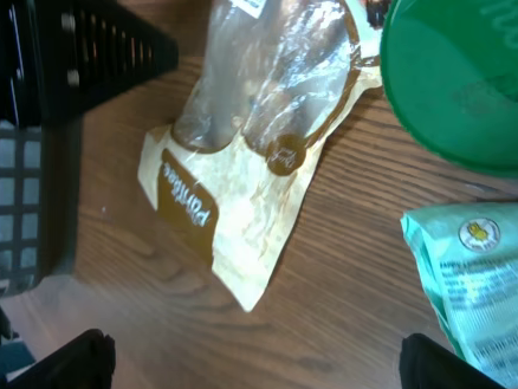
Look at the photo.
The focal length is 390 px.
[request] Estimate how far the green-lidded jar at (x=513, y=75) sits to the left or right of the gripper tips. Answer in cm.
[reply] right by 5.7 cm
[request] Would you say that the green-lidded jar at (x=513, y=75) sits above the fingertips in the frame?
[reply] yes
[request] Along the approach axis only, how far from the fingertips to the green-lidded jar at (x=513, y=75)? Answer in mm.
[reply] about 21 mm
